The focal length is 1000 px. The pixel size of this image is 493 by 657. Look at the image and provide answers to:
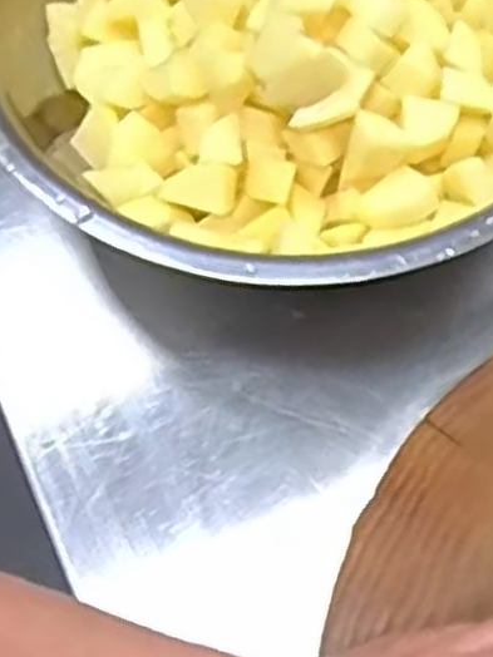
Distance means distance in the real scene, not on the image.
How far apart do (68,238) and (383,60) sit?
0.215m

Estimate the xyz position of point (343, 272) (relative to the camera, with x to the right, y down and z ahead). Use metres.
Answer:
(0.046, -0.026, 0.467)

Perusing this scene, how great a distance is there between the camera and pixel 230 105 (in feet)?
1.897

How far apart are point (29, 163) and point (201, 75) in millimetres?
117

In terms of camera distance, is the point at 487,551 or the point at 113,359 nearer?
the point at 487,551

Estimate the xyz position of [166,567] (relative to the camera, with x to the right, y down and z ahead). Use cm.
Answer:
(-4.3, 13.0, 54.3)

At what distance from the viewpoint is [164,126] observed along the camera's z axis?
0.603m

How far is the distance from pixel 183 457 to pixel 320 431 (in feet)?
0.254

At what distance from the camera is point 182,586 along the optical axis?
0.542m

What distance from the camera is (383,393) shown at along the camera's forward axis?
0.569 metres

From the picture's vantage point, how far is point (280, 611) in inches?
21.28

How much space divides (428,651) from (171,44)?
15.11 inches

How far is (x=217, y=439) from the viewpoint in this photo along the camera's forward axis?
55.9 centimetres

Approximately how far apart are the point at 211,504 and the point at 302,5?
28.4 centimetres

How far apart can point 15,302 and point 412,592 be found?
304 mm

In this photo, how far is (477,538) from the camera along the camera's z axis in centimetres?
43.3

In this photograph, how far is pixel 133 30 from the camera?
60.9 cm

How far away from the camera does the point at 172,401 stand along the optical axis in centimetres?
57.4

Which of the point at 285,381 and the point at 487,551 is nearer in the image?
the point at 487,551

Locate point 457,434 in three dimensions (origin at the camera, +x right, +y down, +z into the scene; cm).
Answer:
(9.6, 4.9, 44.8)

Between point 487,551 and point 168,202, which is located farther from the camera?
point 168,202
